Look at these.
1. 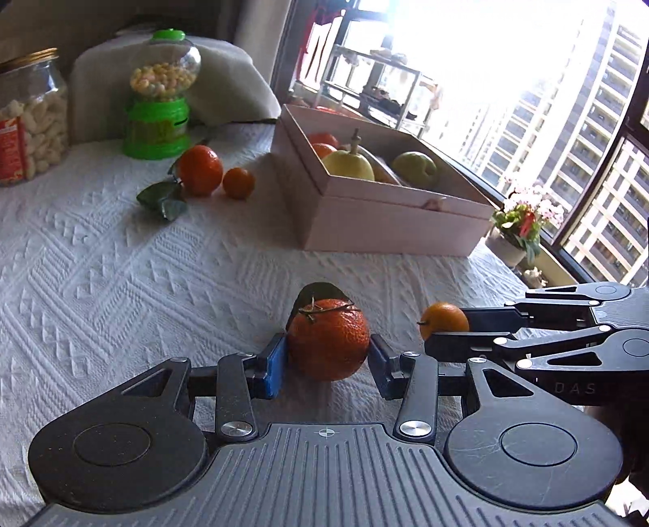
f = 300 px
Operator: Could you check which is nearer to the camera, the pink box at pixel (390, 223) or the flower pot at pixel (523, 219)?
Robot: pink box
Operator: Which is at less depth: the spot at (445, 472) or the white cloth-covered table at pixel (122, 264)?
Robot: spot at (445, 472)
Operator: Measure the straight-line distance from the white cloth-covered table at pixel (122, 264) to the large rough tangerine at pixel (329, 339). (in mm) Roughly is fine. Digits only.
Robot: 149
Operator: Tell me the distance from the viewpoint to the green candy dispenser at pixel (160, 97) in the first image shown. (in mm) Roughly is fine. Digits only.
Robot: 251
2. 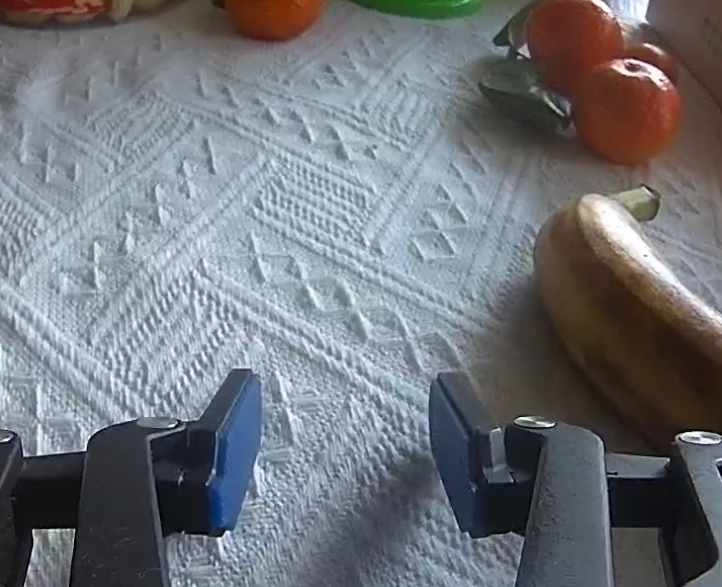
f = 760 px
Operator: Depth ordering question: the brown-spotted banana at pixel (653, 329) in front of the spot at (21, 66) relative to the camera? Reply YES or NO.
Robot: YES
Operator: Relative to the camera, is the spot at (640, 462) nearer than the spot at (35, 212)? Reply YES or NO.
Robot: YES
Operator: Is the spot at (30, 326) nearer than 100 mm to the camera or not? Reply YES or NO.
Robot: NO
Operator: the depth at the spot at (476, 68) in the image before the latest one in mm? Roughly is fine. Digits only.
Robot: 1627
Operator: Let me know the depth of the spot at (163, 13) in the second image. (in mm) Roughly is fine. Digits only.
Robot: 337
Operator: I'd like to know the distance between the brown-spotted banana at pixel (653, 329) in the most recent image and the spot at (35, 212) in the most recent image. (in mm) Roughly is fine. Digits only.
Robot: 175
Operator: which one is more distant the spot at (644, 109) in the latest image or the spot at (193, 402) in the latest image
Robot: spot at (644, 109) in the latest image
